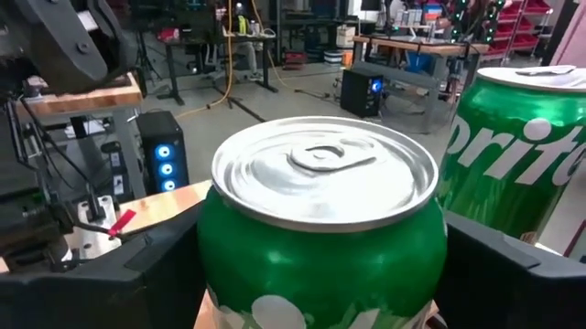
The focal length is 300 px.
How far would my fingertips travel in a straight line to get to the green Sprite can at <322, 225>? Answer in centimeters.
Answer:
4.9
What distance is the lid at <322, 174> from the robot's fingertips? Answer in centimeters.
Answer:
3.8
